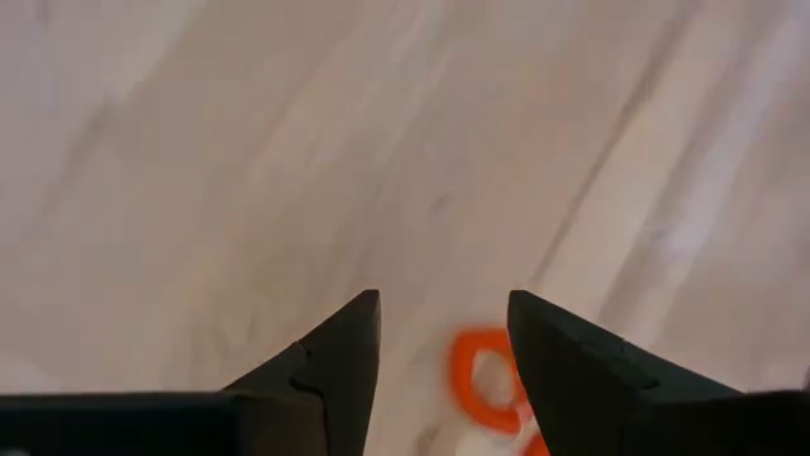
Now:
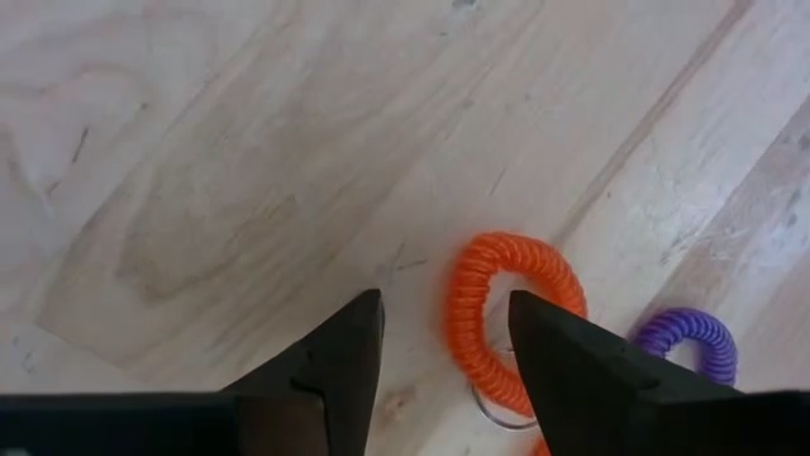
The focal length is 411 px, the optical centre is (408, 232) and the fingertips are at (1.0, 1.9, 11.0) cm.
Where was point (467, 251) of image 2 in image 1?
[457, 341]
